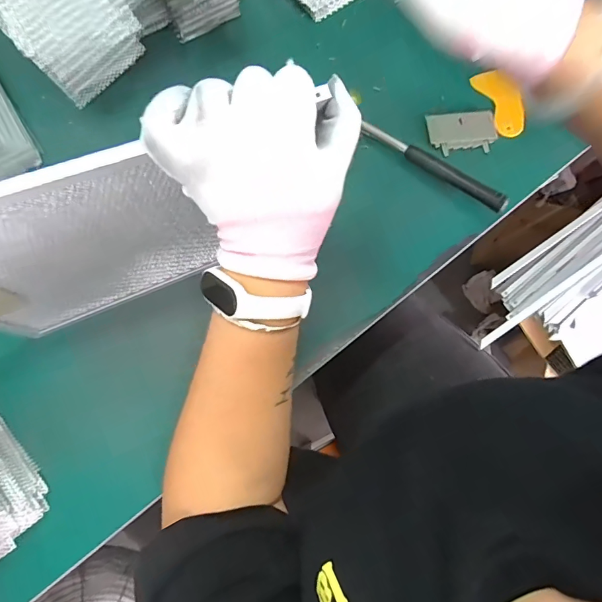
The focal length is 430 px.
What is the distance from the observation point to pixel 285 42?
0.59 meters

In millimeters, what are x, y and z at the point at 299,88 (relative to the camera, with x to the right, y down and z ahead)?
(-1, -125, 250)

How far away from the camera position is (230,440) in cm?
30.8

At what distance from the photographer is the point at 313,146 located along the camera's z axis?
0.25 meters

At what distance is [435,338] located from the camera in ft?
2.05

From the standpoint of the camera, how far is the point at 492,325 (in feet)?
3.65

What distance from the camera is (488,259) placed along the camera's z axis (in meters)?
1.18

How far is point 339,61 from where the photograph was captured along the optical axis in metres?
0.57

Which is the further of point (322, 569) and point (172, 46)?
point (172, 46)

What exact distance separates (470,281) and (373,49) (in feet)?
2.78

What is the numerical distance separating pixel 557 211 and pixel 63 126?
1082 mm

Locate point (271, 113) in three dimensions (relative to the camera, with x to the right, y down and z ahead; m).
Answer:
(-0.017, -0.109, 0.248)

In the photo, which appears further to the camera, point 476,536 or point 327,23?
point 327,23

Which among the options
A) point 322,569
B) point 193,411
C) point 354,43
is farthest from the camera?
point 354,43

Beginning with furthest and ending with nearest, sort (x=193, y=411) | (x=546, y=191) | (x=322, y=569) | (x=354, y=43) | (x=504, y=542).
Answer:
(x=546, y=191)
(x=354, y=43)
(x=193, y=411)
(x=322, y=569)
(x=504, y=542)

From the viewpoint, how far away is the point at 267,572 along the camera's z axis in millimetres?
276

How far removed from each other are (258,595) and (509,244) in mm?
1158

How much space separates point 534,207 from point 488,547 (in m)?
1.06

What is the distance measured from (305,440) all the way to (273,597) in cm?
90.4

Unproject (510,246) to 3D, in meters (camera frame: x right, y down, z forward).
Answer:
(0.591, -0.154, 1.184)

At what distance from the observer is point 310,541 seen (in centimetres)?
29.2

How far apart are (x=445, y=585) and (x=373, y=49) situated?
587 mm

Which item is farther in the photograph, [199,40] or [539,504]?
[199,40]
